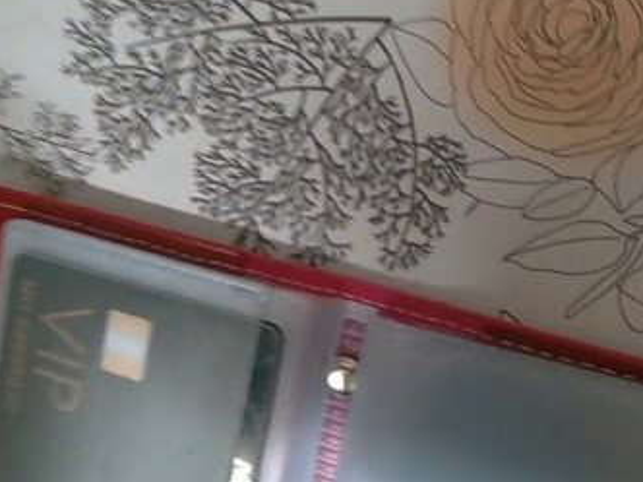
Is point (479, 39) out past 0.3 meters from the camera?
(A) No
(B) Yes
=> A
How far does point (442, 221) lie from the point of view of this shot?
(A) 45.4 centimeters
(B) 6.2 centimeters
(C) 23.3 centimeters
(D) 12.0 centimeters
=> D
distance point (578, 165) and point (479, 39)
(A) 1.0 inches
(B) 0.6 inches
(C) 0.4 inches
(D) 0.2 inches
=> A
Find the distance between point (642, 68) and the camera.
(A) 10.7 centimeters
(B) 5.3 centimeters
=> A
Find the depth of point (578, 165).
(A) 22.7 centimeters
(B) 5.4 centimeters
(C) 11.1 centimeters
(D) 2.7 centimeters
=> C
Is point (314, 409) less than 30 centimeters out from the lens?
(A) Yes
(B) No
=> A
